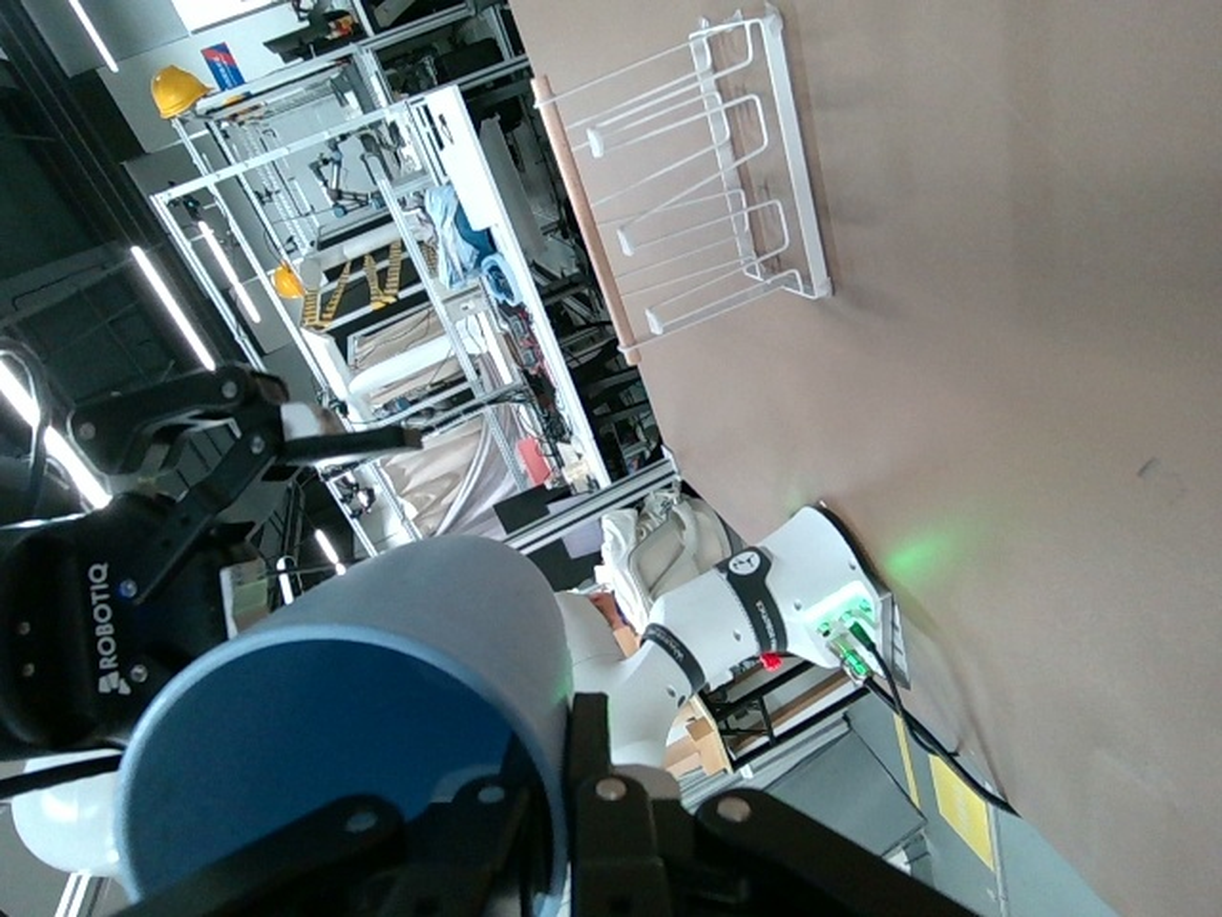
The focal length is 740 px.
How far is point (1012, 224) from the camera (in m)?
0.456
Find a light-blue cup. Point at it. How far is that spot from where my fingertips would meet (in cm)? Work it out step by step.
Where the fingertips would meet: pixel (567, 730), depth ≈ 16.4 cm
Light-blue cup: pixel (392, 682), depth ≈ 20.4 cm
Forward = object depth − fingertip depth = 20.4 − 16.4 = 4.0 cm
Right of the fingertips ≈ -5.1 cm
Down from the fingertips ≈ 0.2 cm
Total distance = √(forward² + right² + down²) = √(4.0² + (-5.1)² + 0.2²) = 6.5 cm
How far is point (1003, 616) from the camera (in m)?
0.666
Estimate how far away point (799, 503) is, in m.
1.041
